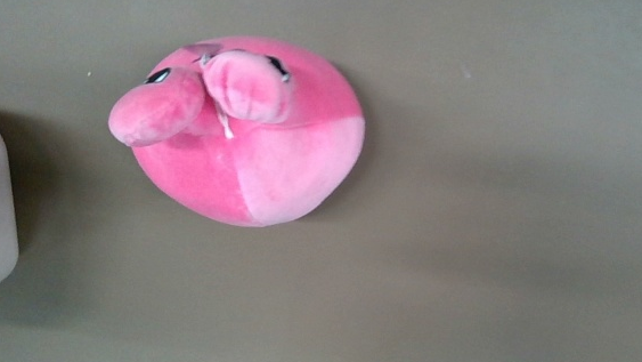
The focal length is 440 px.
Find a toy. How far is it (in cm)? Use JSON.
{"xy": [243, 127], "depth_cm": 29.2}
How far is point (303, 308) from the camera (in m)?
0.51
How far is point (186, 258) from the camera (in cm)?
48.6
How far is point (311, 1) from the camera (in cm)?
39.4
